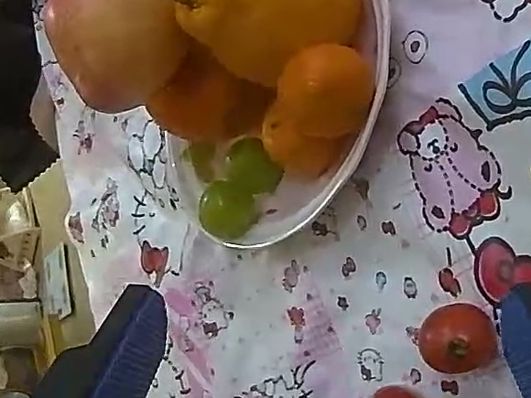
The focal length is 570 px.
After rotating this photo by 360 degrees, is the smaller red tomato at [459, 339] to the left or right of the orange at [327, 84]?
Right.
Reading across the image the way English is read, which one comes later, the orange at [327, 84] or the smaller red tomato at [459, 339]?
The smaller red tomato.
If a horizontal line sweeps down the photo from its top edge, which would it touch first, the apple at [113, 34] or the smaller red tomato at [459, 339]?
The apple.
